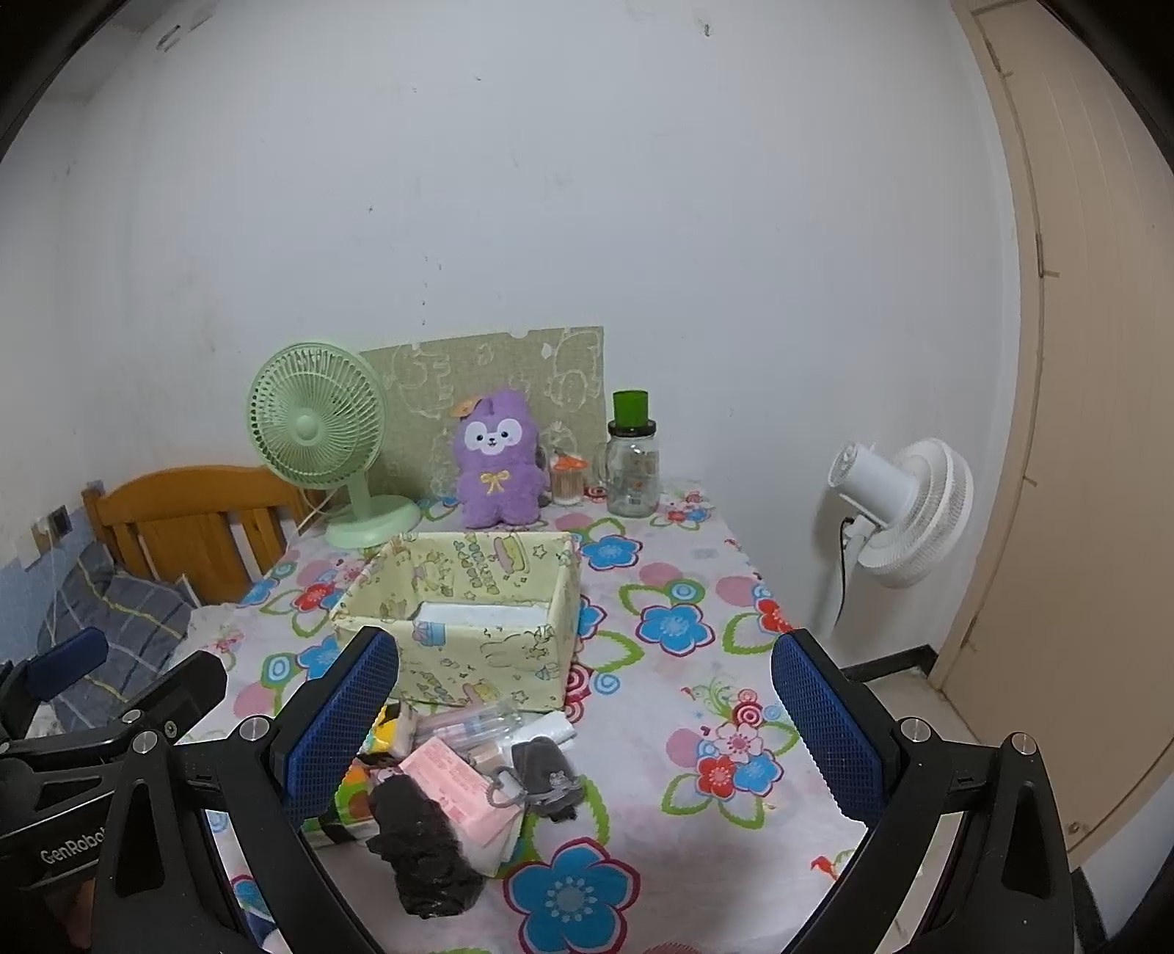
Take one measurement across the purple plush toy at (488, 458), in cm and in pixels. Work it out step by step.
Physical size ≈ 12.5 cm
Edges: (456, 461), (535, 455)
Apparent size = √((535 - 456)² + (461 - 455)²) = 79 px
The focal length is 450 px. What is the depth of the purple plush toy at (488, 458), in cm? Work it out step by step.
Depth = focal length · physical size / apparent size = 450 · 12.5 / 79 = 71.2 cm
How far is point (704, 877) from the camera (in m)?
0.207
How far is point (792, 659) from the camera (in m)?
0.096
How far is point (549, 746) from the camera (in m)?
0.270
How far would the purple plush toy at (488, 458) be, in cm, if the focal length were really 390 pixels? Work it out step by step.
Depth = focal length · physical size / apparent size = 390 · 12.5 / 79 = 61.7 cm
